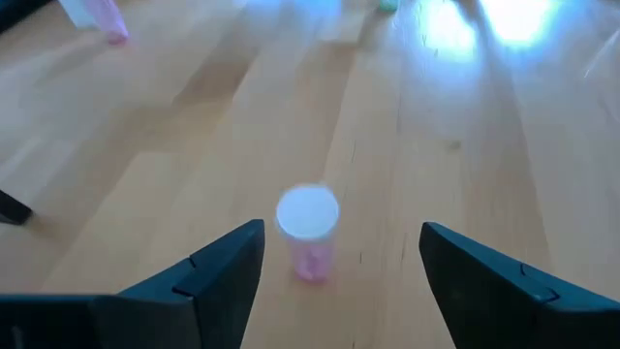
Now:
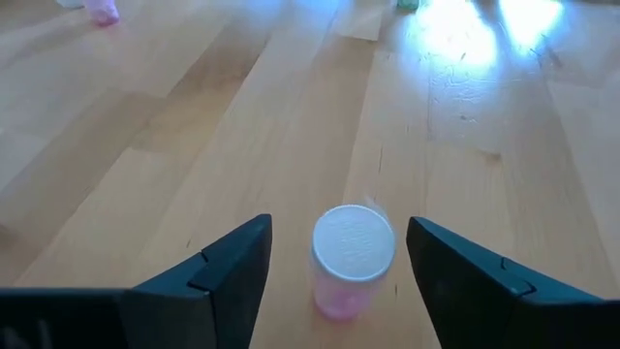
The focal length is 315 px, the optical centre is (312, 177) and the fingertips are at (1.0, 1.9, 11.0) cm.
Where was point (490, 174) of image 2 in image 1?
[451, 160]
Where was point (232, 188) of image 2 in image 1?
[226, 184]
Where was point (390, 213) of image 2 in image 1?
[359, 198]
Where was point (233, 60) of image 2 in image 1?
[230, 69]
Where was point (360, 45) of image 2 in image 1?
[342, 49]
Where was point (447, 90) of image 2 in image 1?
[418, 86]
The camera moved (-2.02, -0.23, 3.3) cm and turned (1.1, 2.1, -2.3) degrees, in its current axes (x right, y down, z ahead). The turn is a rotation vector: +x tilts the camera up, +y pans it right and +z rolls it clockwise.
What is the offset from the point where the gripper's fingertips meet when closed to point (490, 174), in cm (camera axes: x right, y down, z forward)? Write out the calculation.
Match in image 1: (451, 160)
Lens distortion: small
With the camera's turn undone = (451, 160) rotated by (-1.1, -2.1, 2.3) degrees = (438, 172)
Disparity in x = 438 - 490 = -52 px
Pixels from centre = 438 - 312 = 126 px
Depth = (focal length × move right - pixels from centre × move ahead) / disparity = (315 × (-2.02) - 126 × 3.3) / (-52) = (-636.3 - 415.8) / (-52) = -1052.1 / (-52) = 20.2 cm
Right of the camera = (x - centre x) × depth / focal length = (490 - 312) × 20.2 / 315 = 11.4 cm
Down from the camera = (y - centre y) × depth / focal length = (174 - 177) × 20.2 / 315 = -0.2 cm
From the fingertips = (right, down, depth) - fingertips = (11.4, -0.2, 20.2) - (1.0, 1.9, 11.0) = (10.4, -2.1, 9.2) cm
Is that point where the fingertips would close? no
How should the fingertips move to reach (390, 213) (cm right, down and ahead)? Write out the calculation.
Match in image 1: (359, 198)
Lens distortion: small
With the camera's turn undone = (359, 198) rotated by (-1.1, -2.1, 2.3) degrees = (346, 206)
Disparity in x = 346 - 390 = -44 px
Pixels from centre = 346 - 312 = 34 px
Depth = (focal length × move right - pixels from centre × move ahead) / disparity = (315 × (-2.02) - 34 × 3.3) / (-44) = (-636.3 - 112.2) / (-44) = -748.5 / (-44) = 17.0 cm
Right of the camera = (x - centre x) × depth / focal length = (390 - 312) × 17.0 / 315 = 4.2 cm
Down from the camera = (y - centre y) × depth / focal length = (213 - 177) × 17.0 / 315 = 1.9 cm
From the fingertips = (right, down, depth) - fingertips = (4.2, 1.9, 17.0) - (1.0, 1.9, 11.0) = (3.2, 0.0, 6.0) cm
Is that point where the fingertips would close? no
